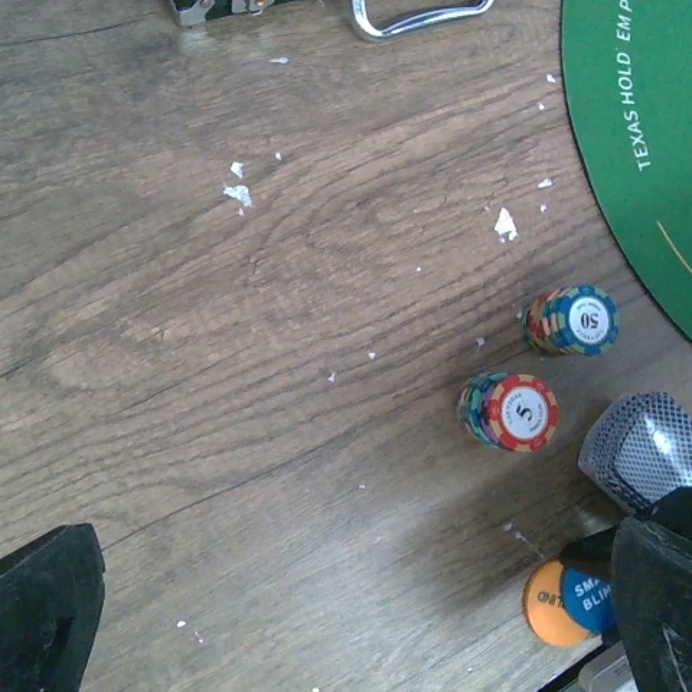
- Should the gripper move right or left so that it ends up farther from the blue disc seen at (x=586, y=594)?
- left
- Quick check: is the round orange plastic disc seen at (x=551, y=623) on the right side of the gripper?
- yep
